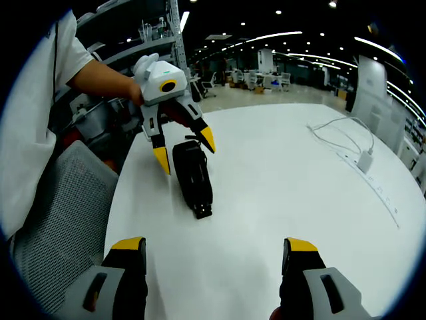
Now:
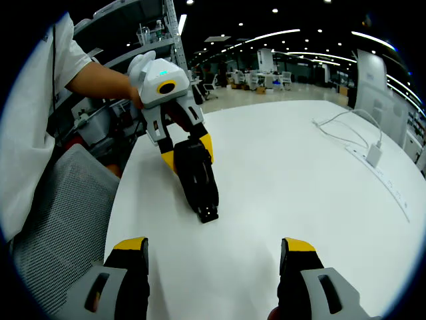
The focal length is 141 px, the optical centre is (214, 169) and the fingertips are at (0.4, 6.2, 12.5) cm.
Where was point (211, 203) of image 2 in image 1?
[206, 201]
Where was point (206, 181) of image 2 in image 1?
[201, 180]
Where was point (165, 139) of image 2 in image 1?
[158, 135]
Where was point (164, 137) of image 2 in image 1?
[157, 133]
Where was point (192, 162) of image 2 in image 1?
[189, 163]
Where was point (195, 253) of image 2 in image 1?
[190, 248]
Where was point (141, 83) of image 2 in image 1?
[145, 81]
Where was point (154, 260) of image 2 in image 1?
[152, 257]
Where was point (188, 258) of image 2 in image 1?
[184, 253]
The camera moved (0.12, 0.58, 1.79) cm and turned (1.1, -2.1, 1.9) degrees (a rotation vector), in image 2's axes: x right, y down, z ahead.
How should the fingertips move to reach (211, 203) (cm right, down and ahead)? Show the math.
In image 1: (206, 201)
Lens distortion: small
With the camera's turn undone = (206, 201) rotated by (-1.1, 2.1, -1.9) degrees = (212, 204)
Disparity in x = 212 - 211 = 1 px, too small to triangulate
Estimated depth ≈ 18.4 cm
Right of the camera ≈ -0.4 cm
Down from the camera ≈ 4.6 cm
Offset = (right, down, depth) - fingertips = (-0.4, 4.6, 18.4) - (0.4, 6.2, 12.5) = (-0.8, -1.6, 5.9) cm
Would the fingertips close on that exact spot? no
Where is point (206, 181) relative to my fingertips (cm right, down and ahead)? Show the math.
In image 1: (201, 180)
Lens distortion: small
With the camera's turn undone = (201, 180) rotated by (-1.1, 2.1, -1.9) degrees = (207, 183)
Disparity in y = 183 - 181 = 2 px, too small to triangulate
Estimated depth ≈ 17.7 cm
Right of the camera = (x - centre x) * depth / focal length = (206 - 214) * 17.7 / 141 = -1.0 cm
Down from the camera = (y - centre y) * depth / focal length = (181 - 169) * 17.7 / 141 = 1.5 cm
Offset = (right, down, depth) - fingertips = (-1.0, 1.5, 17.7) - (0.4, 6.2, 12.5) = (-1.4, -4.7, 5.2) cm
Would the fingertips close on that exact spot? no
